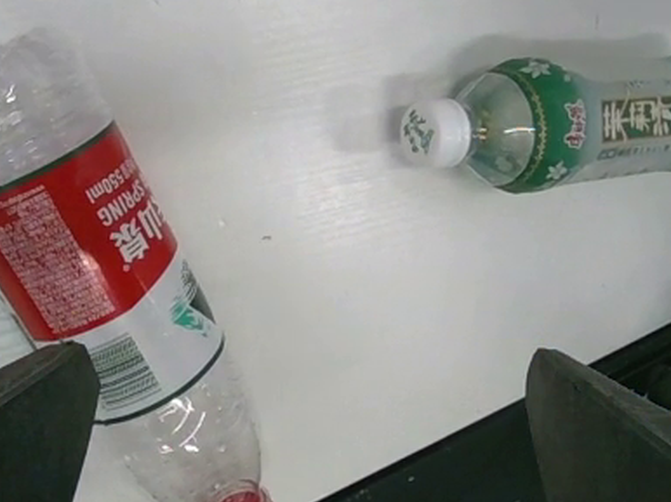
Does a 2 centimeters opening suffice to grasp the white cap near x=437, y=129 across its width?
No
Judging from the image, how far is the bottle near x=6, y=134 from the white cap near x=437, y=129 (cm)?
Roughly 17.8 centimeters.
